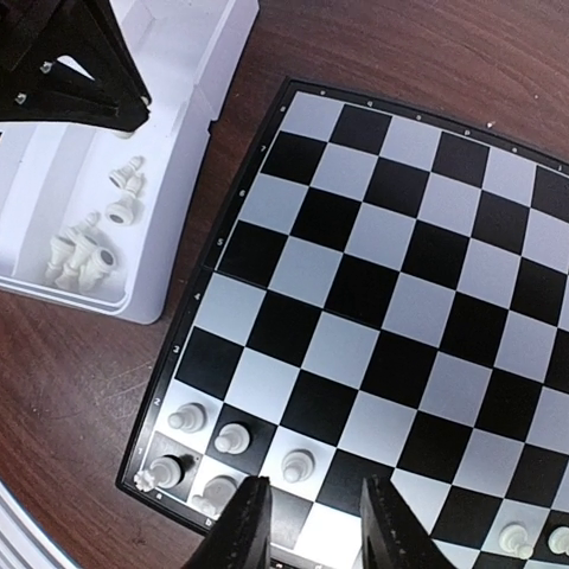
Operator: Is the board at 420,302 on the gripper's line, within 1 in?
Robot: no
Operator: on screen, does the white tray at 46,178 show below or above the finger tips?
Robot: above
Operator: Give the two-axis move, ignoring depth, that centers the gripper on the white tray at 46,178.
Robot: left: 7.1 in, up: 2.3 in
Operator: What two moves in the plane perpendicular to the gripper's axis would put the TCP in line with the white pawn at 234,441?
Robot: left: 1.5 in, down: 2.3 in
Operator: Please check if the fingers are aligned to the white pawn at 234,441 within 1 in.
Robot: no
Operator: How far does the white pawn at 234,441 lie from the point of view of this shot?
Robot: around 7.3 in
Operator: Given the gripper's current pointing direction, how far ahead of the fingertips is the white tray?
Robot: around 6.8 in
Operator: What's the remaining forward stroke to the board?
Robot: around 4.7 in
